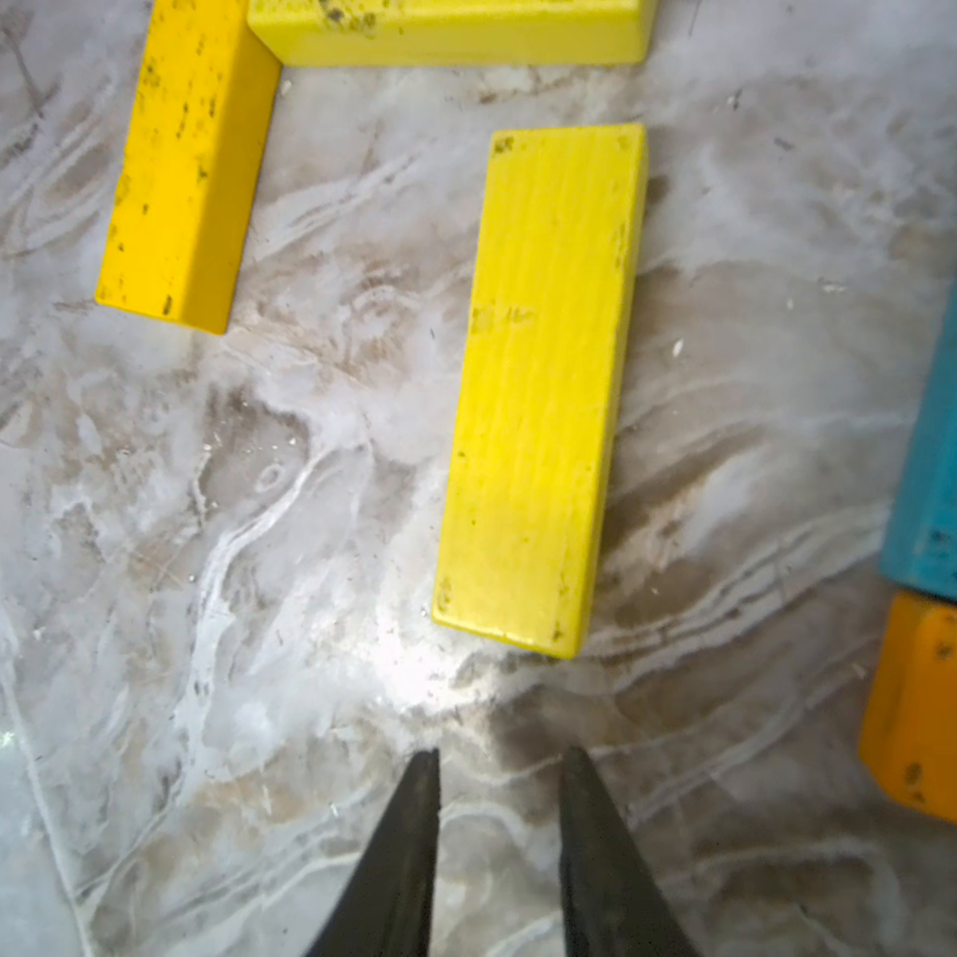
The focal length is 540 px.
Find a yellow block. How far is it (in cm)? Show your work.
Position in the image: (562, 214)
Edges: (463, 373), (616, 393)
Size in pixels = √((616 - 463)² + (393 - 373)²) = 154 px
Real size ≈ 2.9 cm
Depth = focal length × real size / size in pixels = 540 × 2.9 / 154 = 10.2 cm
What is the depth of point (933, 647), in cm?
7.8
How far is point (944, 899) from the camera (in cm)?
8.8
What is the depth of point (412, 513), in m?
0.120
